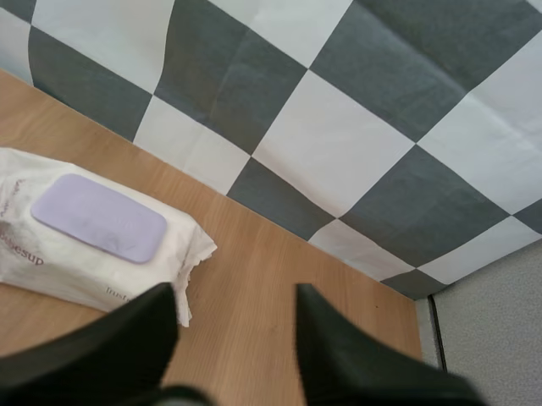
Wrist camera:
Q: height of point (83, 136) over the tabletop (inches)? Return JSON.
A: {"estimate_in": 0.0}
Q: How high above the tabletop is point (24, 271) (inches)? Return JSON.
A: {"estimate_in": 1.4}
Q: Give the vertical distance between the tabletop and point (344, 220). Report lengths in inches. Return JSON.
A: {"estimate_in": 3.3}
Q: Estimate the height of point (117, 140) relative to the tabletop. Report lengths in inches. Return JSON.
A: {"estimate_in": 0.0}
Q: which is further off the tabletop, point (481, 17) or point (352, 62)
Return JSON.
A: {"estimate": "point (481, 17)"}
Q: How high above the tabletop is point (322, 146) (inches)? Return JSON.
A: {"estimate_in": 6.4}
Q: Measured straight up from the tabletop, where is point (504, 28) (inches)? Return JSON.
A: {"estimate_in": 14.4}
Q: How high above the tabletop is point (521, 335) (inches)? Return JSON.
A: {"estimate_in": 6.2}
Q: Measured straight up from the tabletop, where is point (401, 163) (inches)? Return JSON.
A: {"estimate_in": 8.0}
